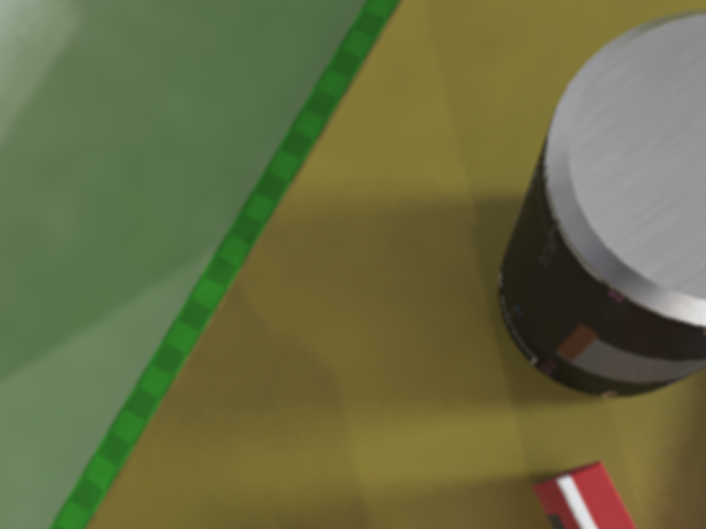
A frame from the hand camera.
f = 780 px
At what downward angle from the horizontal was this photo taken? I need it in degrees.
72
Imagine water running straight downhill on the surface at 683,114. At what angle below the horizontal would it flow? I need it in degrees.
0
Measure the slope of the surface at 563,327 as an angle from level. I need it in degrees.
90
